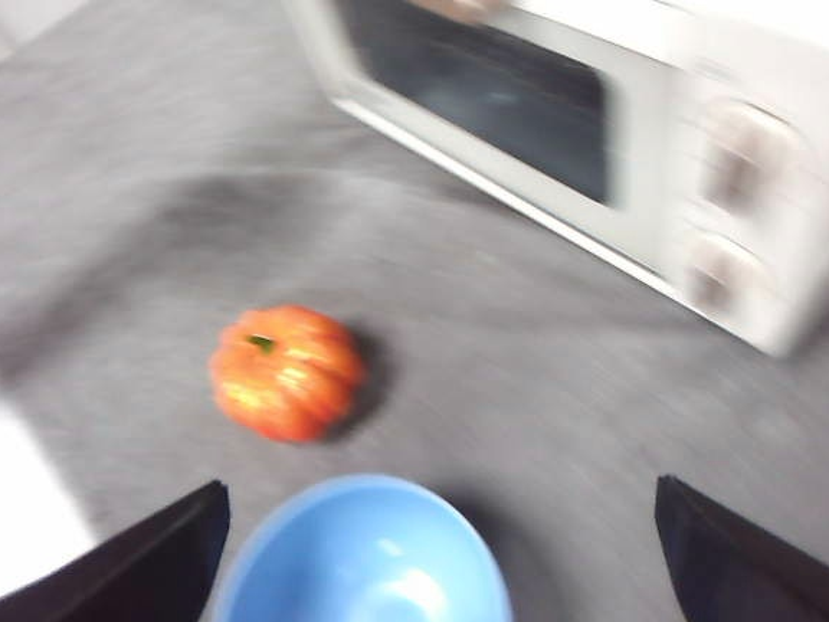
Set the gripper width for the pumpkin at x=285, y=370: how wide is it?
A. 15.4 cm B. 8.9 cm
B
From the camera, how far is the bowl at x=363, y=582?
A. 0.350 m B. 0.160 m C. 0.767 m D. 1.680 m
A
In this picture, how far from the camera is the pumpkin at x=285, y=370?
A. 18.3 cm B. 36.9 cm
B
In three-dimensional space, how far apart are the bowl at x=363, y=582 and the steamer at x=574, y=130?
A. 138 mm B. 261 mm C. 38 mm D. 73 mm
B
